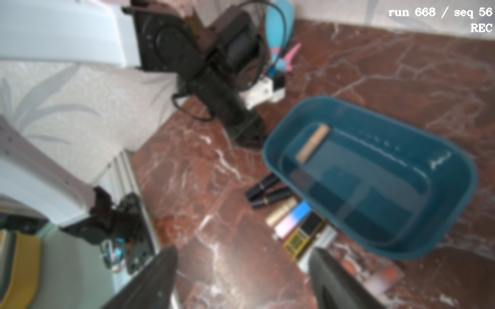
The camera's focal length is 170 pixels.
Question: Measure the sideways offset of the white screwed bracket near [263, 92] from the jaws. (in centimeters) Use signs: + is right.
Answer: 3.9

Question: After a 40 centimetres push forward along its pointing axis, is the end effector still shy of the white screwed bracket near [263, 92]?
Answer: No

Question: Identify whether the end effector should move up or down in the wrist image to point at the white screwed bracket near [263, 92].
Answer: up

